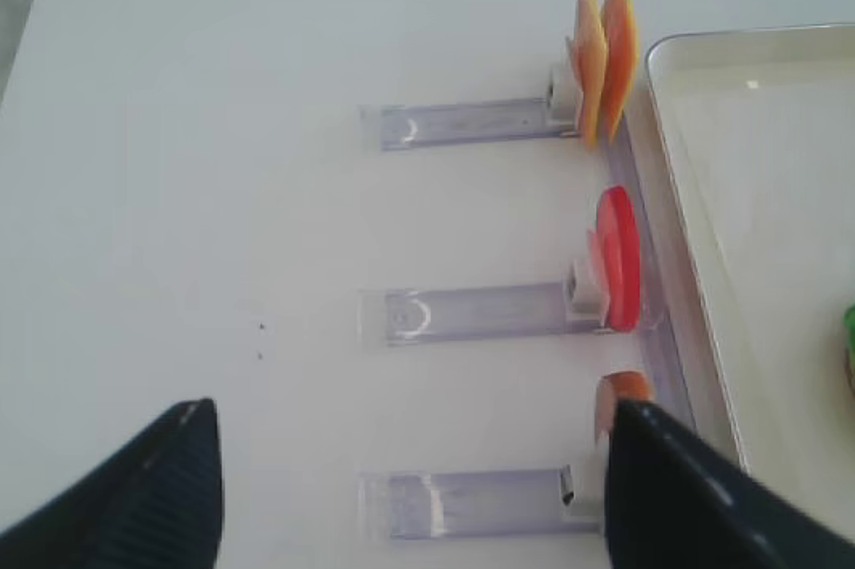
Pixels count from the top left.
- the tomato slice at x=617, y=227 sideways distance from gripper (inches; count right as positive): 4.3
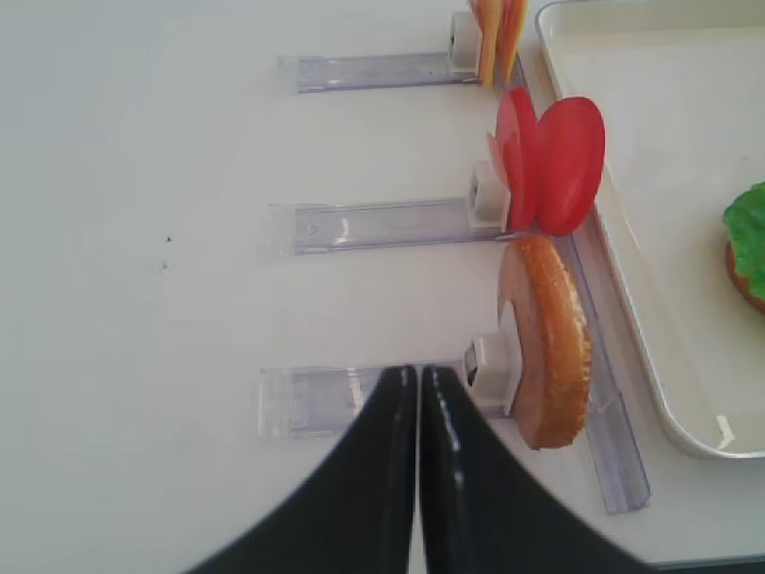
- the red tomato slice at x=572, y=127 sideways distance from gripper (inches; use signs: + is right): 3.4
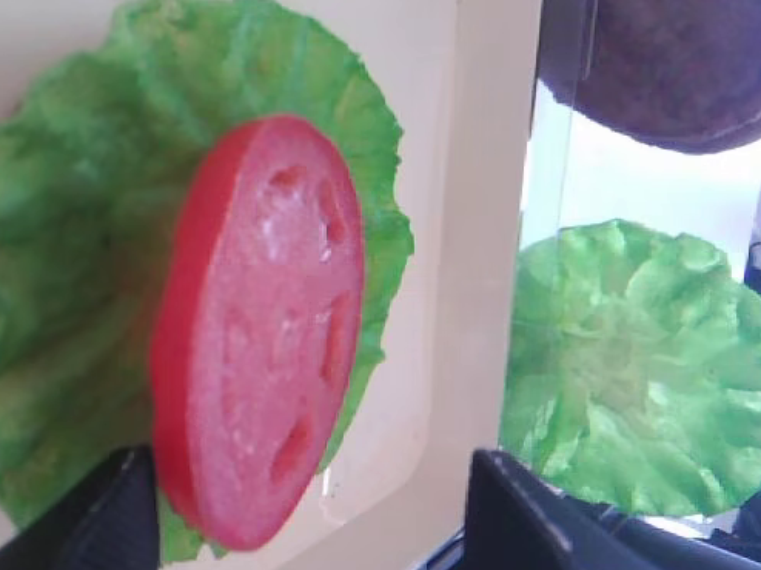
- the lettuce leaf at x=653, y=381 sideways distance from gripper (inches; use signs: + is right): 5.2
